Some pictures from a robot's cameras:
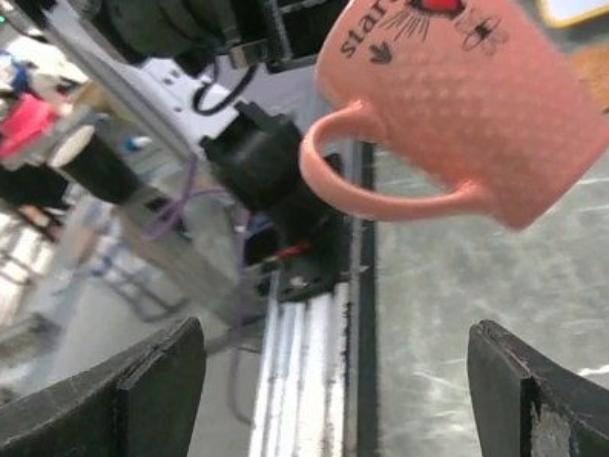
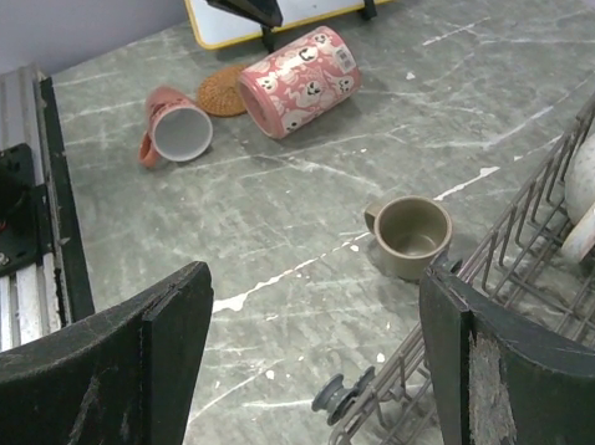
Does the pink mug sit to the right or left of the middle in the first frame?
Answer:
right
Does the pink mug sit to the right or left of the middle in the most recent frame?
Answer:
left
